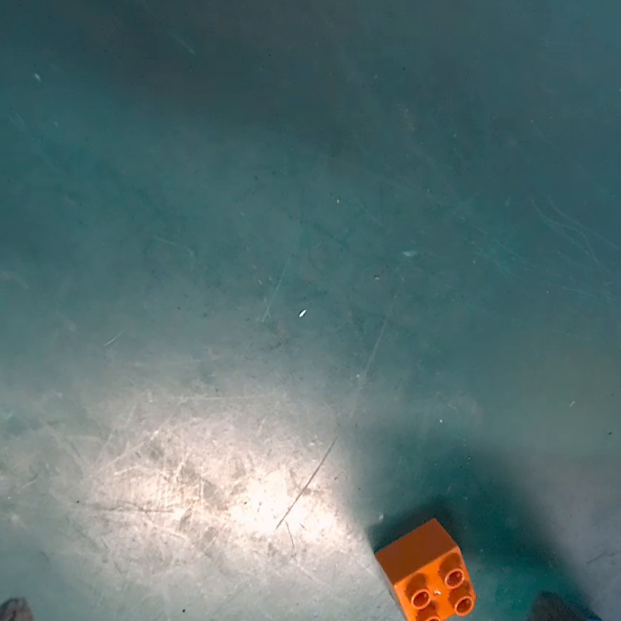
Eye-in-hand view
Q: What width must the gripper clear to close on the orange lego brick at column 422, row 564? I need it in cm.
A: 3.1 centimeters
